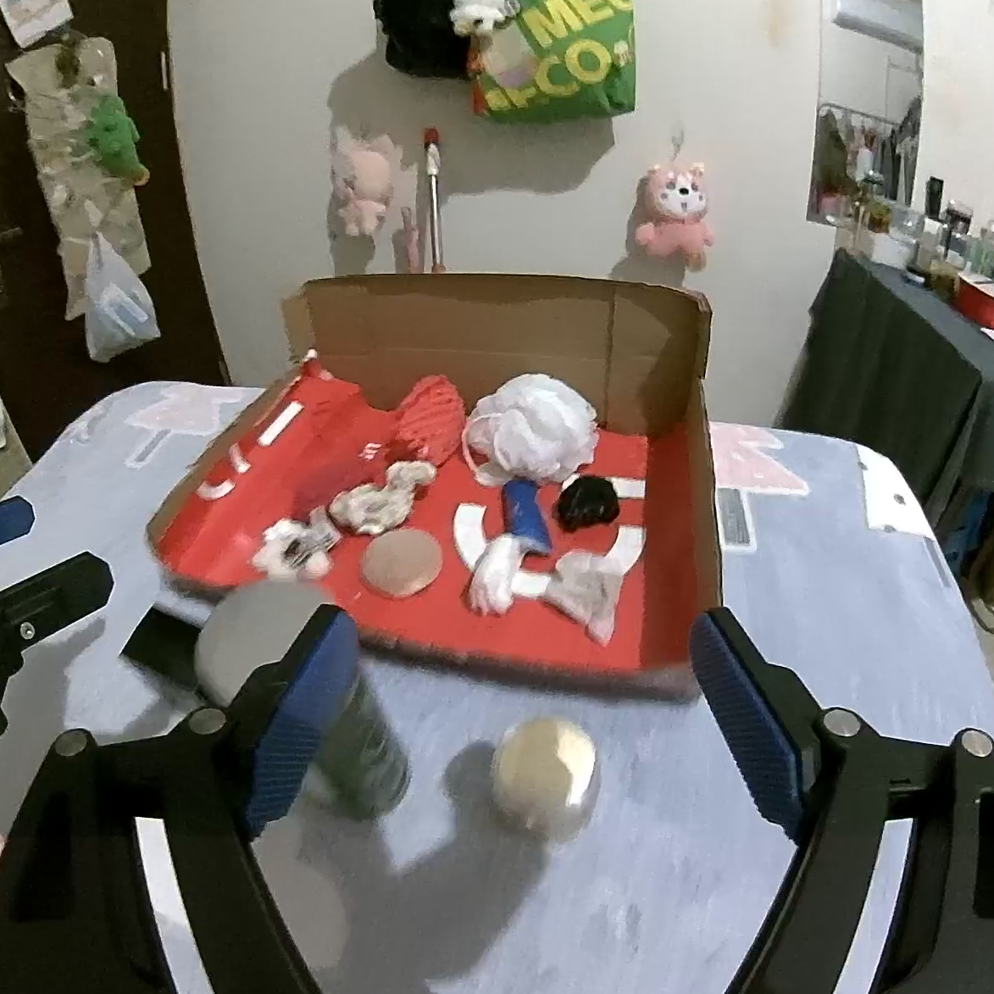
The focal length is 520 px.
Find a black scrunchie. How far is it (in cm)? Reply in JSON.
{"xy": [589, 503], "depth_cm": 35.5}
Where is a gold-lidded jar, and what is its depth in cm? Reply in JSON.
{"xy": [546, 770], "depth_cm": 16.9}
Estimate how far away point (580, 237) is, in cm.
117.4
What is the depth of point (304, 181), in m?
1.174
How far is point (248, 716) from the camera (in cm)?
7.0
